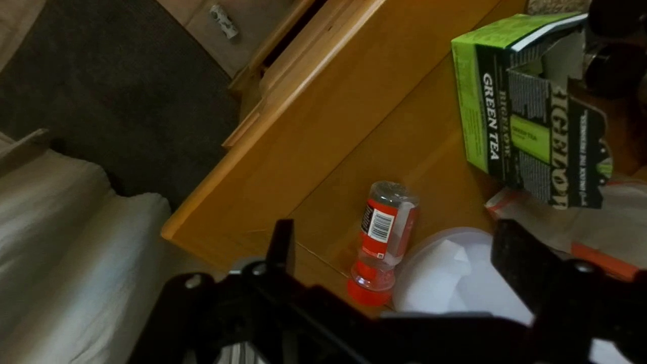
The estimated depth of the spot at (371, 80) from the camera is 14.0 inches.
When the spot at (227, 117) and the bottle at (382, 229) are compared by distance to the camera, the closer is the bottle at (382, 229).
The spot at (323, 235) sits 16.7 inches from the camera.
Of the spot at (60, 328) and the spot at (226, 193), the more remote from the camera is the spot at (60, 328).
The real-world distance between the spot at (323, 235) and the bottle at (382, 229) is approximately 3.1 inches.
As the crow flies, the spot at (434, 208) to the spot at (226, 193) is 9.3 inches.
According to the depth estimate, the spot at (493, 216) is 16.9 inches from the camera.
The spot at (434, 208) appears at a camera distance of 17.1 inches.
